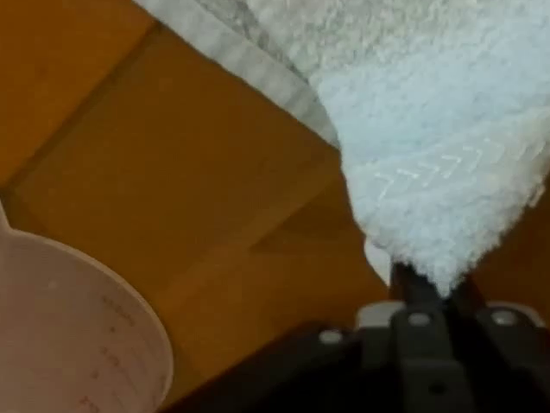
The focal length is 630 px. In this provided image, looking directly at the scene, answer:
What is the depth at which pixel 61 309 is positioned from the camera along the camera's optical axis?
0.25 metres

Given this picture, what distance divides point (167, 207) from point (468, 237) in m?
0.13

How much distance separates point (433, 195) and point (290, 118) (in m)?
0.08

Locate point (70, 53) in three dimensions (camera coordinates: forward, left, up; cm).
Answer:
(21.7, 6.8, 5.1)

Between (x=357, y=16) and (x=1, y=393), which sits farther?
(x=1, y=393)

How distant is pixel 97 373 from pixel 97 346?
0.46 inches

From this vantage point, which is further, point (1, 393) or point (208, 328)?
point (208, 328)

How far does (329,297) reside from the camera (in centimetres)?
26.3

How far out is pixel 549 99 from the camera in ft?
0.49

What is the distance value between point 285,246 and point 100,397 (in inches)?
3.49

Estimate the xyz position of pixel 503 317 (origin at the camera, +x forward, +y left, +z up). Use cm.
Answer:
(12.5, -4.6, -2.2)

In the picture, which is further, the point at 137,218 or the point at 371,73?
the point at 137,218

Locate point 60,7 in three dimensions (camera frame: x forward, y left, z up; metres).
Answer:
(0.209, 0.068, 0.064)

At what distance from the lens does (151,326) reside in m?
0.28

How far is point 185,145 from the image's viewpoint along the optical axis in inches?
9.10

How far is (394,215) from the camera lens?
6.04 inches

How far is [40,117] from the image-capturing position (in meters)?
0.23

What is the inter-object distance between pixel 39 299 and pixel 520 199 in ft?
0.62

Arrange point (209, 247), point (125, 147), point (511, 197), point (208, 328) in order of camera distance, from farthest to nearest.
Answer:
point (208, 328) > point (209, 247) > point (125, 147) > point (511, 197)

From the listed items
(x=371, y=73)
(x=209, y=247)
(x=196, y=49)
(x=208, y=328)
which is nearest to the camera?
(x=371, y=73)

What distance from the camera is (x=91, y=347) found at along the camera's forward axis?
24.8 centimetres

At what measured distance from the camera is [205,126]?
0.741 feet

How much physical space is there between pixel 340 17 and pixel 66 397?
0.528 ft
